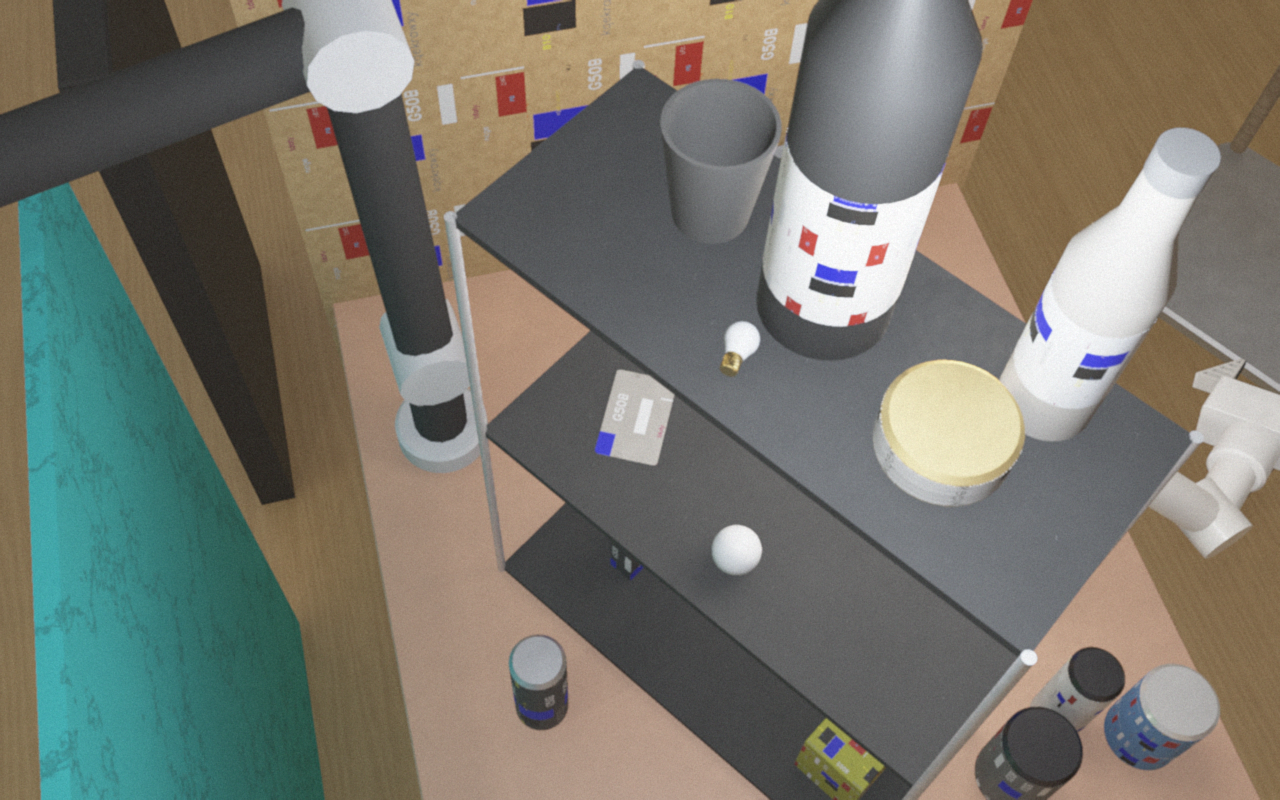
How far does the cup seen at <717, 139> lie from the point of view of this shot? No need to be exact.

about 0.87 meters

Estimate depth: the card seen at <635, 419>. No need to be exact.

about 1.14 meters

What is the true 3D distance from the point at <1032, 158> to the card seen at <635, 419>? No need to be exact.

about 2.09 meters

